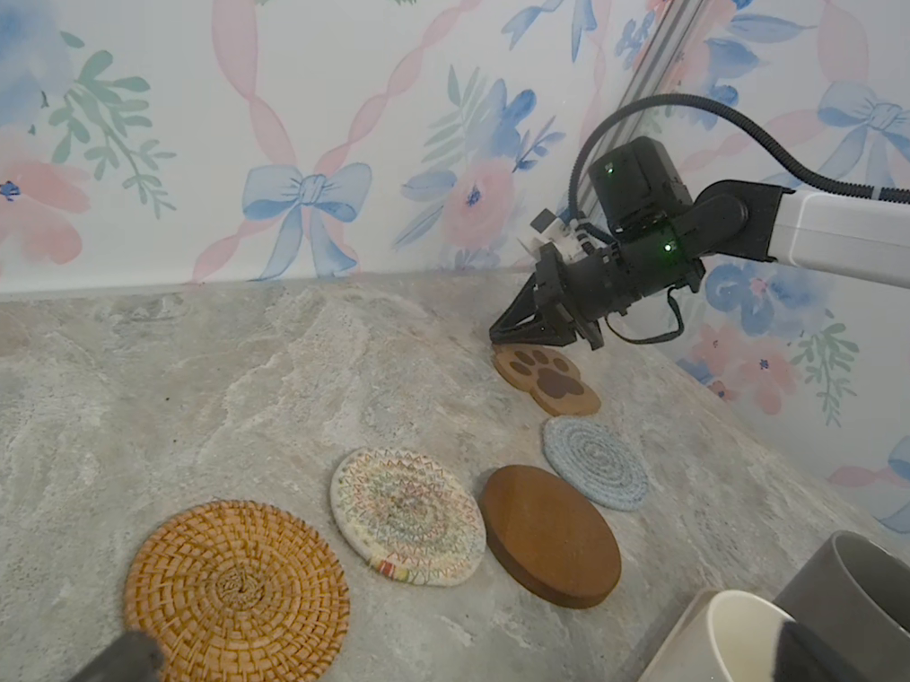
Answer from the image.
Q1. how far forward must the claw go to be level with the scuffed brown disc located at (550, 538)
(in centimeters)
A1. Close to 24.6 centimeters.

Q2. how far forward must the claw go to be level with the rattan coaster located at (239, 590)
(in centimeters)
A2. Close to 14.9 centimeters.

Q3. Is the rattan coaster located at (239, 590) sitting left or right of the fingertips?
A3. Pretty sure it's left.

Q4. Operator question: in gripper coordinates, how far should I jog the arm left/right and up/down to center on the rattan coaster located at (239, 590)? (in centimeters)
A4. In gripper coordinates, pointing the fingers straight at the rattan coaster located at (239, 590) calls for a shift of 10.4 centimeters left and 15.9 centimeters down.

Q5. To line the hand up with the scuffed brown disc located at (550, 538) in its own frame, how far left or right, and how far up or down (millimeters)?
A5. Move the gripper 69 millimeters right and 227 millimeters down.

